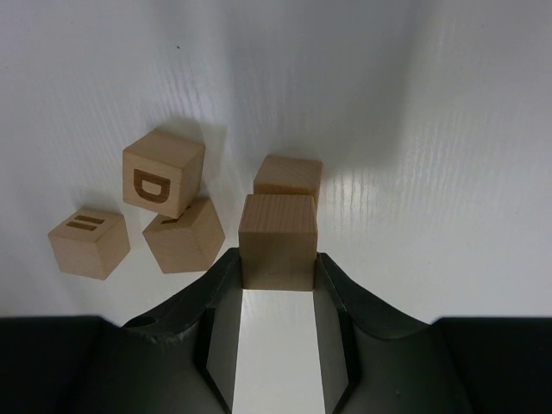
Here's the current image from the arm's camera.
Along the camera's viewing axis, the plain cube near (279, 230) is 0.125 metres out.
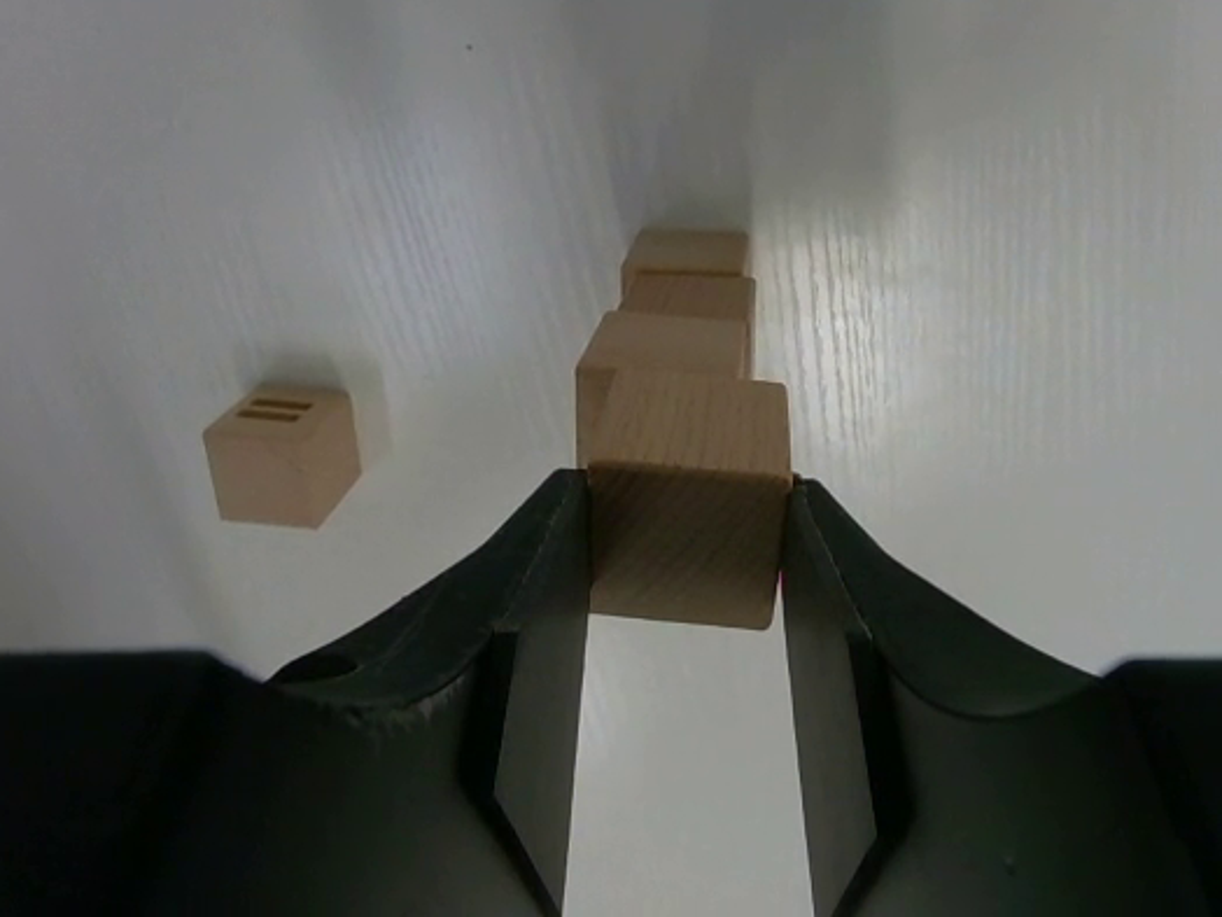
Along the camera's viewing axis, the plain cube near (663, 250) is 0.229 metres out.
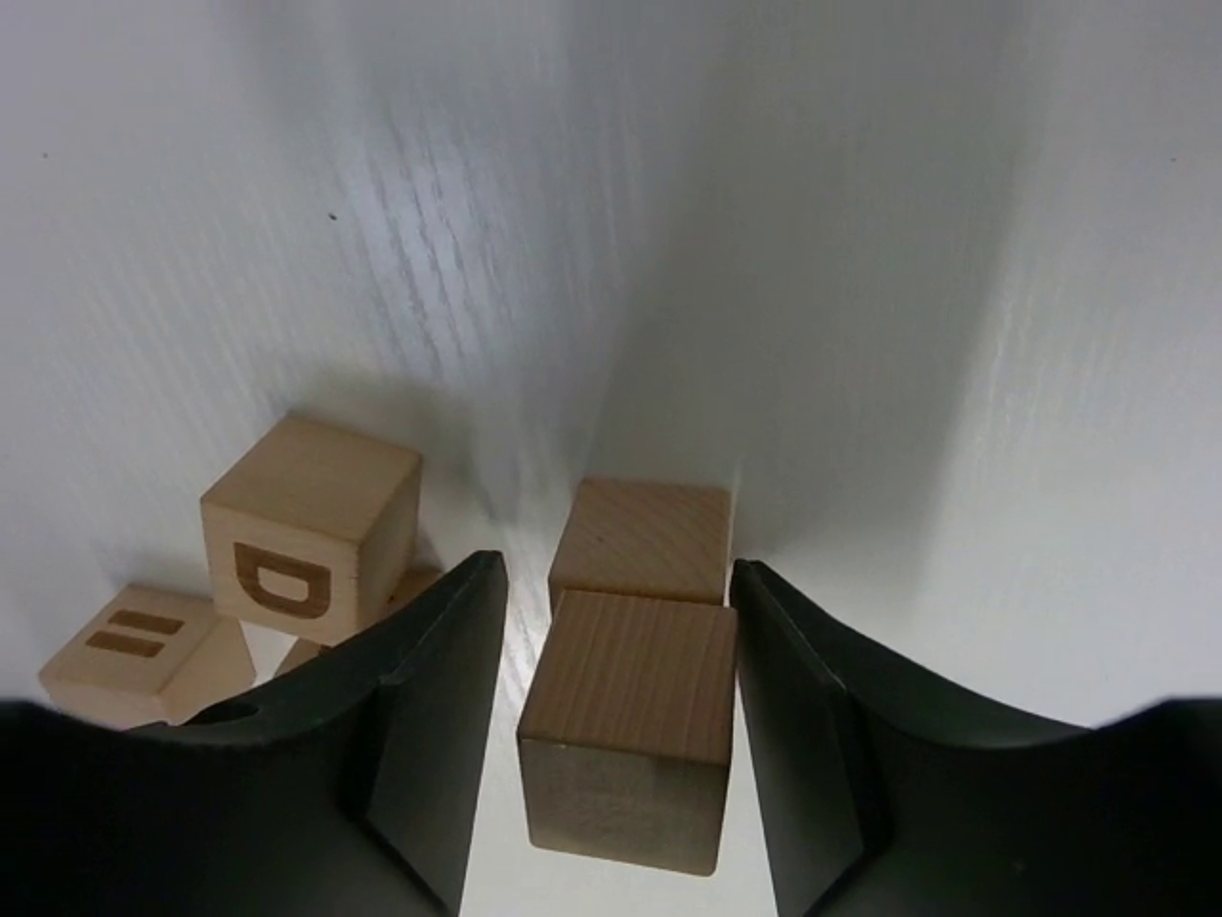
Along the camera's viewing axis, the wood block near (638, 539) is 0.132 metres out.
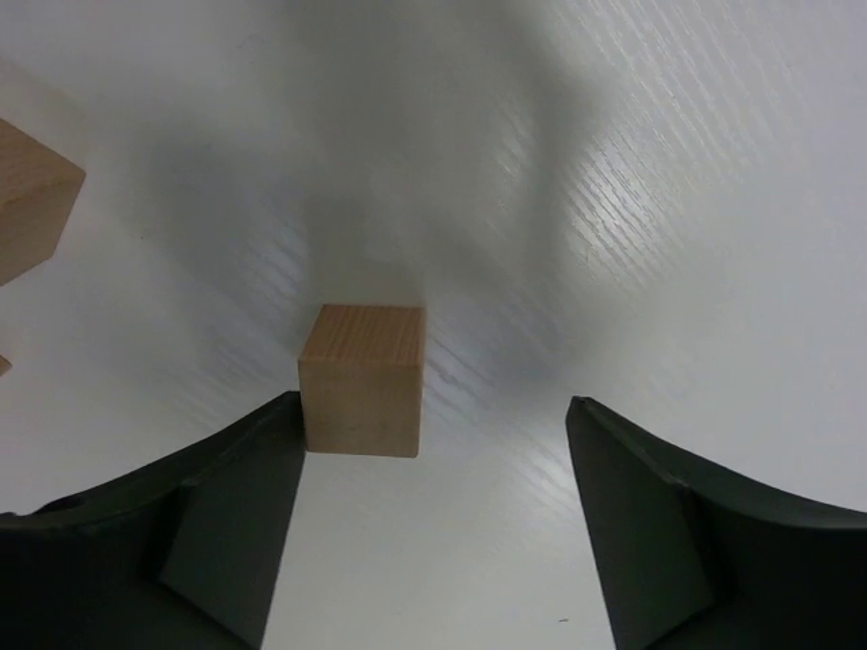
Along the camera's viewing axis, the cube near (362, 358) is 0.127 metres out.
